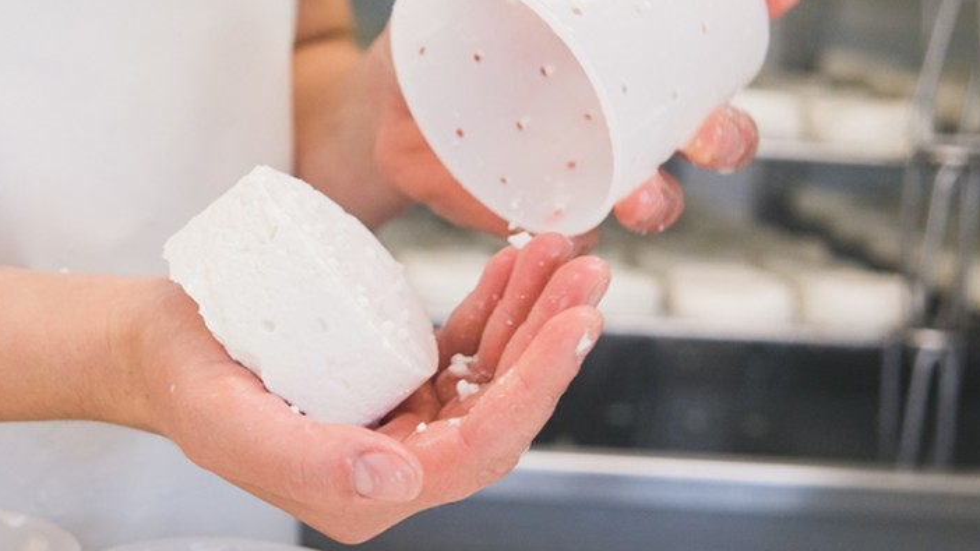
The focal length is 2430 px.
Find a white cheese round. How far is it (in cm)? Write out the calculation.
Position in the image: (305, 299)
Edges: (204, 209), (409, 394)
Span in pixels = √((409 - 204)² + (394 - 209)²) = 276 px
Real span ≈ 8.7 cm
Depth = focal length · real span / span in pixels = 2430 · 8.7 / 276 = 76.6 cm
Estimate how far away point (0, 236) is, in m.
0.952
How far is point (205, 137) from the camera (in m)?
0.997
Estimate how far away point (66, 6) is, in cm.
94.5
